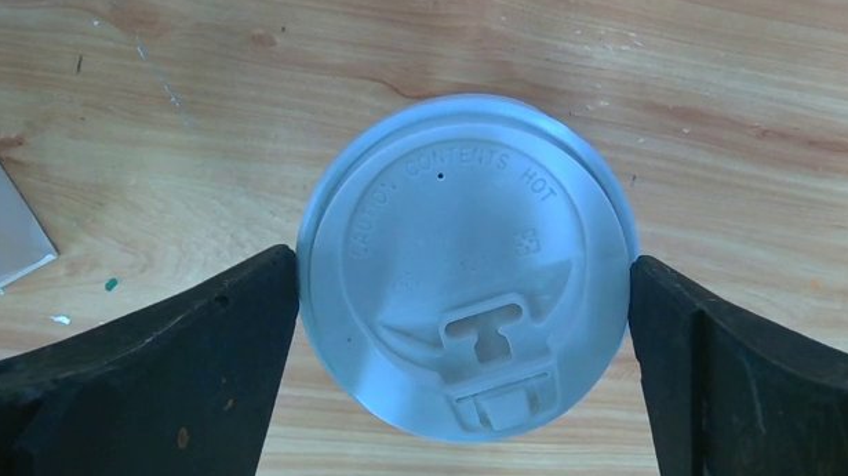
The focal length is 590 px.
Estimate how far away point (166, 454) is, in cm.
8.8
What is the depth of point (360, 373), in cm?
14.4
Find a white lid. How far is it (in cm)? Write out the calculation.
Pixel: (468, 242)
Opposite edges: (468, 95), (468, 440)
Apparent size = 440 - 95 = 345 px
True size: about 8.4 cm
Depth = focal length * true size / apparent size = 590 * 8.4 / 345 = 14.4 cm
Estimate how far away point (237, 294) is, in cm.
11.4
